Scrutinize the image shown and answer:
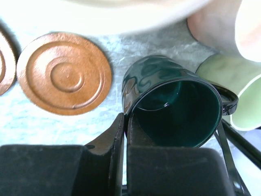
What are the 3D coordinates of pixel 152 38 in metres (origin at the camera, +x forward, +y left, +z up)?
(0.211, -0.025, 0.078)

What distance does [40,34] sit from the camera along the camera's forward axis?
17.8 cm

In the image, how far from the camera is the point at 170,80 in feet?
0.396

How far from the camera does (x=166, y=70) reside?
143mm

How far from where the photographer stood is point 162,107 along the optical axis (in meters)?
0.209

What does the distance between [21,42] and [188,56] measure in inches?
8.45

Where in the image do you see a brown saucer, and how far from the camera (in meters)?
[65, 73], 0.199 meters

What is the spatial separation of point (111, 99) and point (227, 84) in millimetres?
155

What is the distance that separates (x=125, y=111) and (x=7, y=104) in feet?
0.566

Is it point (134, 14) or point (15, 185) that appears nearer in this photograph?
point (15, 185)

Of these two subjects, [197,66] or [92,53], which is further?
[197,66]

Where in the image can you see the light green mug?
(245, 94)

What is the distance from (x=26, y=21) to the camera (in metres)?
0.169

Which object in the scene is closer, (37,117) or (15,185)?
(15,185)

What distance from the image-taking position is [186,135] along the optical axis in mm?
163

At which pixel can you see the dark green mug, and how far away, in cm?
(171,102), 20.6 cm

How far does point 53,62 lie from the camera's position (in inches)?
7.43

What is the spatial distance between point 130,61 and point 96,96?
0.219 ft

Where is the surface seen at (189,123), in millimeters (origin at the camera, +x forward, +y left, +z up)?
(170, -60, -28)

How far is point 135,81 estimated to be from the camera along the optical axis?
0.154 meters
